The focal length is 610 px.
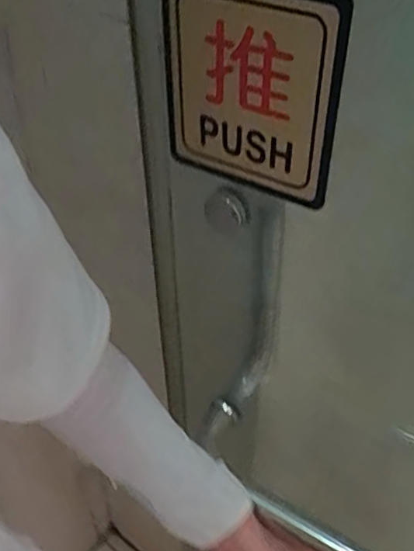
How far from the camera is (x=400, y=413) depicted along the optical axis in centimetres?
78.2

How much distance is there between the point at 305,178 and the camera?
0.335 meters

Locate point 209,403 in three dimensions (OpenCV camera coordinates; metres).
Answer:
(0.002, 0.115, 0.540)

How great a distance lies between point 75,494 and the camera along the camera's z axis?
1250 mm

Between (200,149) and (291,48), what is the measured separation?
0.093 m

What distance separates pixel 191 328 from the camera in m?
0.487

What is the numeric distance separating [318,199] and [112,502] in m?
1.073

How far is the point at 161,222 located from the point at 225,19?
163 mm

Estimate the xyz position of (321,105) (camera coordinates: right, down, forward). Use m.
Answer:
(0.055, -0.082, 0.299)

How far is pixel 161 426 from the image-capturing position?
447 mm

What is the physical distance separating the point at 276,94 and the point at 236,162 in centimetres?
5.5

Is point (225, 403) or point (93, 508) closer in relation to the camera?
point (225, 403)

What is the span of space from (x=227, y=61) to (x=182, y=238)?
5.57 inches

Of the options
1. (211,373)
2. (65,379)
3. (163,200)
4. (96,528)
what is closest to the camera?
(65,379)

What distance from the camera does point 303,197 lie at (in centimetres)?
34.6

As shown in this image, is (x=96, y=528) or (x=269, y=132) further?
(x=96, y=528)

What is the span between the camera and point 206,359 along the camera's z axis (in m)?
0.510

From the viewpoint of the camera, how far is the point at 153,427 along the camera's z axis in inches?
17.50

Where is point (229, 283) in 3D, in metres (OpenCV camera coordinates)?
(0.016, 0.006, 0.437)

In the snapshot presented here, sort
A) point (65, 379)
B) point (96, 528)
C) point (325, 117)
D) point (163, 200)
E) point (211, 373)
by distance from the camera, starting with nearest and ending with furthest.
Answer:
point (325, 117) < point (65, 379) < point (163, 200) < point (211, 373) < point (96, 528)

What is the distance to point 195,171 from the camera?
1.265 feet

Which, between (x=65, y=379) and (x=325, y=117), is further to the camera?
(x=65, y=379)

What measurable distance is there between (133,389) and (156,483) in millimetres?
72
